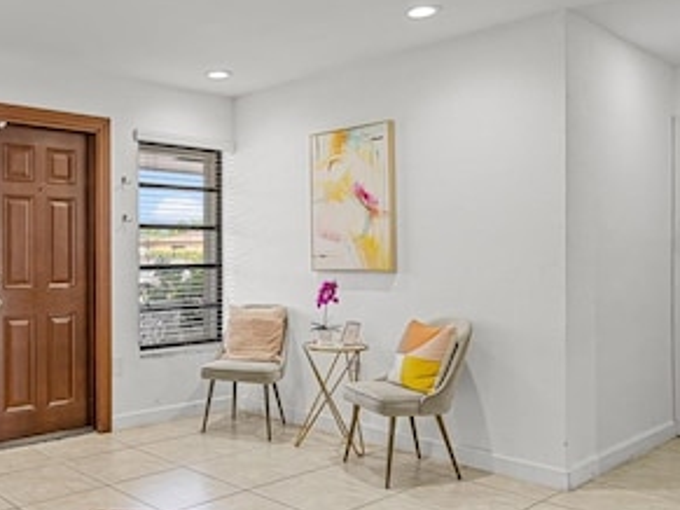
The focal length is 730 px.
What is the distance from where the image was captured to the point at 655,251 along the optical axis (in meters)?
5.15

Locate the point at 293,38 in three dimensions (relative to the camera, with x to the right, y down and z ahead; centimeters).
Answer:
(-29, -125, 433)

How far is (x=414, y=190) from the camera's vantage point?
186 inches

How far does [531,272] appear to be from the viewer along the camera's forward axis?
13.9 ft

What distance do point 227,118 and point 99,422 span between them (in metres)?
2.53

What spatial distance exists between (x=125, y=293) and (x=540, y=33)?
2.98m

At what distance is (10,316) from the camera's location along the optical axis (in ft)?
14.4

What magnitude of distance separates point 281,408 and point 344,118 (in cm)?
210

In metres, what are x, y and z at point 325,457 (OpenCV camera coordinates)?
(-0.11, 1.23, 4.50)

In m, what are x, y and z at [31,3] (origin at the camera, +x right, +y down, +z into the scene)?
(-1.52, -1.25, 3.42)

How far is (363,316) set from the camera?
4949mm

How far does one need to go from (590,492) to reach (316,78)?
10.0 feet

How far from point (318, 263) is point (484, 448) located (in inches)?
62.3

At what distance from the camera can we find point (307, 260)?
525 centimetres

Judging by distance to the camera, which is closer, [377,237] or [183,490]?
[183,490]

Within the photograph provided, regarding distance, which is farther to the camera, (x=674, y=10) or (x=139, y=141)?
(x=139, y=141)

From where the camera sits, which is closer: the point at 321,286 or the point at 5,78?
the point at 5,78

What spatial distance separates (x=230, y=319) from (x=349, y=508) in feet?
6.77

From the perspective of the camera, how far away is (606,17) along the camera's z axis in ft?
14.2

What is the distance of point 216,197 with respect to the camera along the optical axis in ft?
18.8

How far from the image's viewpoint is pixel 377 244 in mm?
4826
